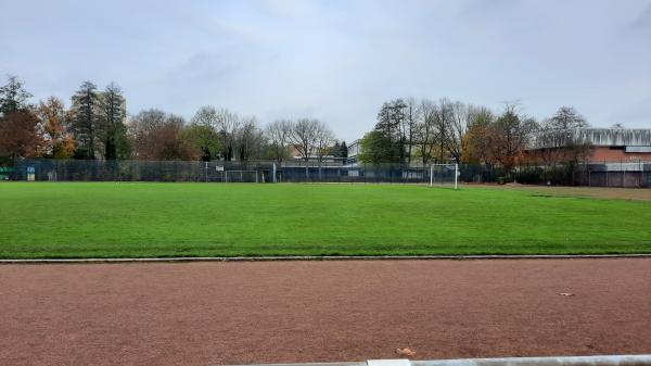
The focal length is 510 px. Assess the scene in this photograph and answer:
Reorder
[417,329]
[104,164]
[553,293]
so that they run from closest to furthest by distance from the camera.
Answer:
[417,329] < [553,293] < [104,164]

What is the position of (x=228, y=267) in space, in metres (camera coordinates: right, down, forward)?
(-2.00, 1.74, 10.48)

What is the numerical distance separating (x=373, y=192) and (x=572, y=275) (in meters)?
30.9

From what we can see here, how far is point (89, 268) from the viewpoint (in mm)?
10258

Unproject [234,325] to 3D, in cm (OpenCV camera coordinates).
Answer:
(-114, 179, 639)

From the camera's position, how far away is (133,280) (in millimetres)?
9148

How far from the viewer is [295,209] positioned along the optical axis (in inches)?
902

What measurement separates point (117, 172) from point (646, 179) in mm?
68636

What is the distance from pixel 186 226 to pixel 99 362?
1137cm

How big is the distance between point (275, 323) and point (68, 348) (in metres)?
2.36

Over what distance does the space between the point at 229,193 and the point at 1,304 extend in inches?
1139

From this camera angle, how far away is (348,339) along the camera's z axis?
588cm

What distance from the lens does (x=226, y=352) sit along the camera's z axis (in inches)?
213

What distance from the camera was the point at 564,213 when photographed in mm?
22031

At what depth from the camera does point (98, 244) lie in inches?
498

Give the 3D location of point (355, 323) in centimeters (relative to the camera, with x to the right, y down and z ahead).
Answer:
(38, 180, 653)

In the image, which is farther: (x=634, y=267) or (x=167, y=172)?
(x=167, y=172)

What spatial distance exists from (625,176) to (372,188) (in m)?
35.1

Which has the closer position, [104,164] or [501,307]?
[501,307]

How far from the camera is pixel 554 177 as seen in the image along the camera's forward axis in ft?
228

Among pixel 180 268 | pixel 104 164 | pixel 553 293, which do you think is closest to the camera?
pixel 553 293

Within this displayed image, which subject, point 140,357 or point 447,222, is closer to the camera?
point 140,357

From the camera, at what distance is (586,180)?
67.2 meters
